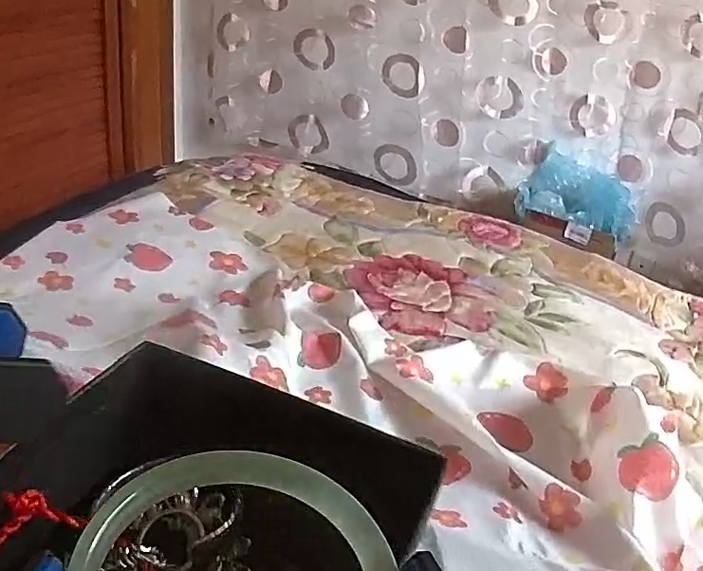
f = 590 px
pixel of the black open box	(292,440)
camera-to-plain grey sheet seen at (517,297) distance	Plain grey sheet not found.
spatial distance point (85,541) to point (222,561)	9 cm.
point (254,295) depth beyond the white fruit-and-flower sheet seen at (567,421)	17 cm.
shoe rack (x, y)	No shoe rack in view.
